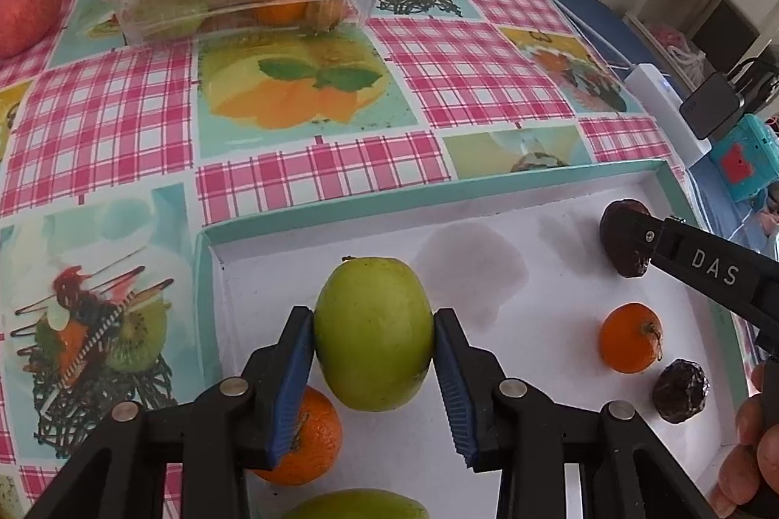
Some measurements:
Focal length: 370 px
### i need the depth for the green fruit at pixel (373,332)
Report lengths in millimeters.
98 millimeters.

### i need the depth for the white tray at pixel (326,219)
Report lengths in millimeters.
143 millimeters.

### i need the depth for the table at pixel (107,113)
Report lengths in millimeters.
163 millimeters.

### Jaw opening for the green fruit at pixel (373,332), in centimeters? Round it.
3 centimeters.

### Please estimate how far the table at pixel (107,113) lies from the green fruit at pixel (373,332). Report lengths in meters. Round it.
0.18 meters.

